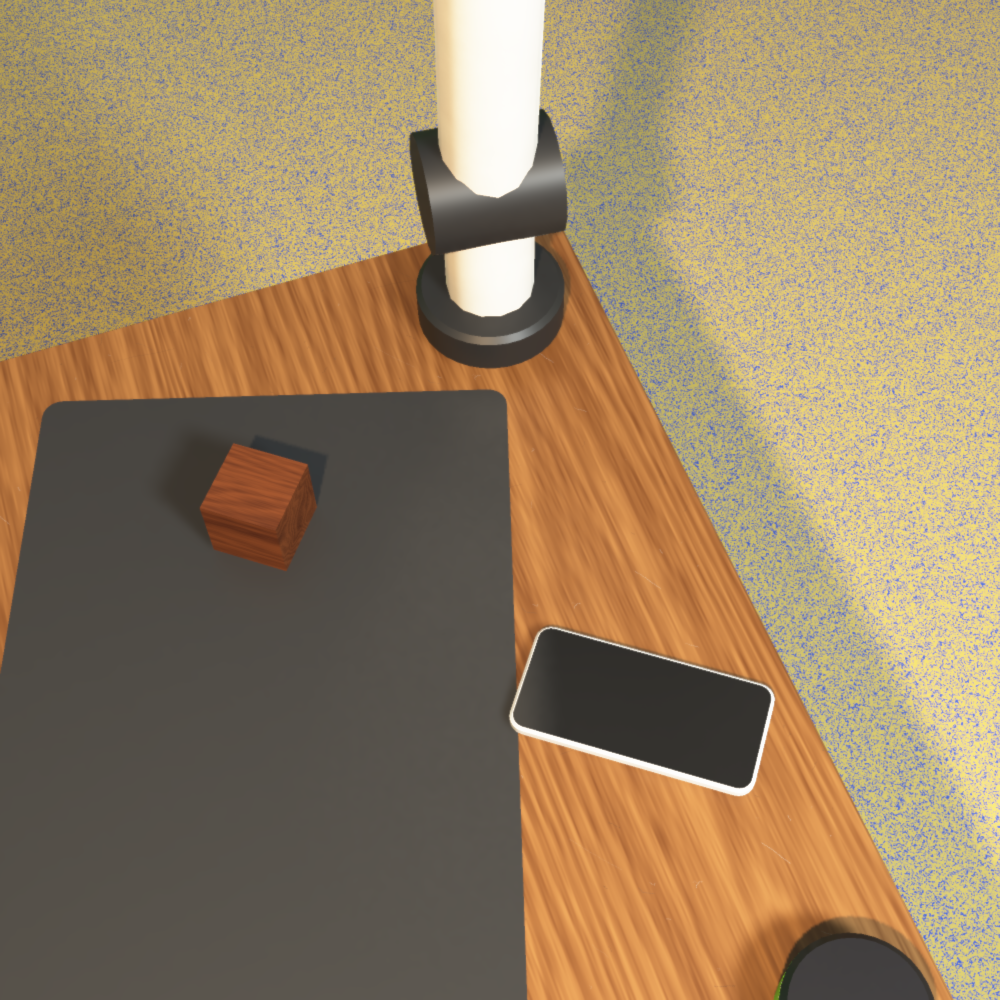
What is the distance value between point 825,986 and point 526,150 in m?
0.52

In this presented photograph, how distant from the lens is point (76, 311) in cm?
217.4

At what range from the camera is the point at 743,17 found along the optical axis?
97.74 inches

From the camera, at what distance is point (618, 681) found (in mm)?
949

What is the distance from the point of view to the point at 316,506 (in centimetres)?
102.8

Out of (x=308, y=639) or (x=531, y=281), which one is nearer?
(x=308, y=639)

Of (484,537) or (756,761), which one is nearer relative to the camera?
(756,761)

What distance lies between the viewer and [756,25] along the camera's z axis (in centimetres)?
247.2

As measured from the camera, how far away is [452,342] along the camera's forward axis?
3.516ft

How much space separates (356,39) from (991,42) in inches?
40.24

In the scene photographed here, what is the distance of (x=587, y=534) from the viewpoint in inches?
40.02

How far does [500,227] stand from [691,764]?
1.180ft

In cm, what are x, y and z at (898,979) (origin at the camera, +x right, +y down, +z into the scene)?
(21.6, 26.0, 82.5)

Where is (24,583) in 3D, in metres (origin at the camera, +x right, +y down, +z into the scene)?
(-0.313, 0.055, 1.000)

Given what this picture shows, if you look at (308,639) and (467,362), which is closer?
(308,639)

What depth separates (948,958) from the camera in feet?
5.50

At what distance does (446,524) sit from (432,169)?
0.765ft

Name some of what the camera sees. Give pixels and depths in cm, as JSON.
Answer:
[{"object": "block", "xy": [259, 506], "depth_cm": 96.8}]
